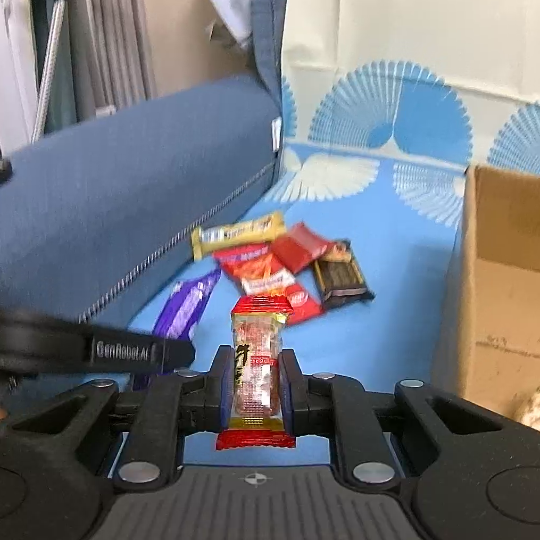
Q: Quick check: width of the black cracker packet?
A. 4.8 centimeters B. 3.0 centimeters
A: A
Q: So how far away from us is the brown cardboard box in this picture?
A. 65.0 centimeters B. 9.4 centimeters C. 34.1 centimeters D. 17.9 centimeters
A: C
